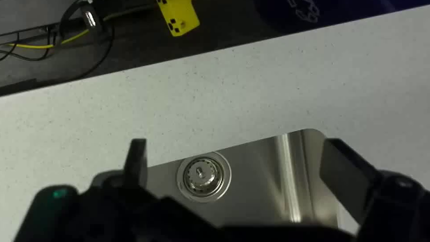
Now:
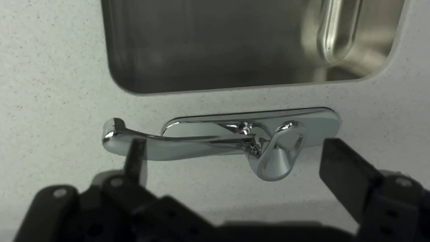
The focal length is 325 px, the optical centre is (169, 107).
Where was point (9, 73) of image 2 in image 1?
out of view
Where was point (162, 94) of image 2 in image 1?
out of view
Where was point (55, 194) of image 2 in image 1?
on the gripper
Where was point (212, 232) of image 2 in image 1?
on the gripper
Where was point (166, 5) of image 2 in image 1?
hidden
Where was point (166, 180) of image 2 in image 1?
out of view
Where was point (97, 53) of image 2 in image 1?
out of view
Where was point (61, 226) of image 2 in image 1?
on the gripper
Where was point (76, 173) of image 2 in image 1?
out of view
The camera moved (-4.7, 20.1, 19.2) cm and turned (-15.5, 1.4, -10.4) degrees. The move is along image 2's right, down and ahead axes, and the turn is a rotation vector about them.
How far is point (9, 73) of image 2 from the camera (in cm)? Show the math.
Match in image 1: out of view, so can't triangulate
Depth ~ 39.6 cm
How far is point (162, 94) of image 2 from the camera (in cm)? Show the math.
Match in image 1: out of view, so can't triangulate
Depth ~ 43.4 cm
